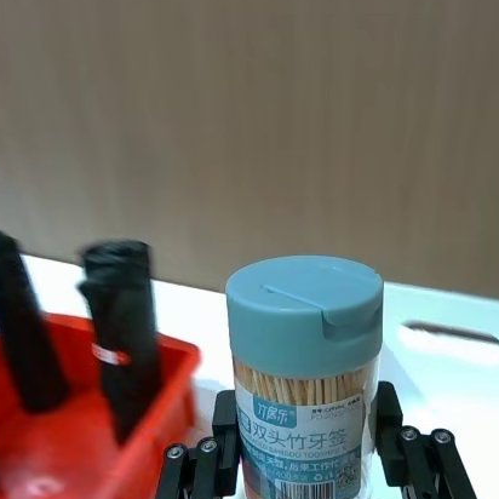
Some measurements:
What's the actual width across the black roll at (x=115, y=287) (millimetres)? approximately 41 millimetres
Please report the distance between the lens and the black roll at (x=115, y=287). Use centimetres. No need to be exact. approximately 31 centimetres
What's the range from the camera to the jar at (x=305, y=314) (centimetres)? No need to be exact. approximately 12 centimetres
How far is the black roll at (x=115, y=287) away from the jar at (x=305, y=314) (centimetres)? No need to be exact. approximately 23 centimetres
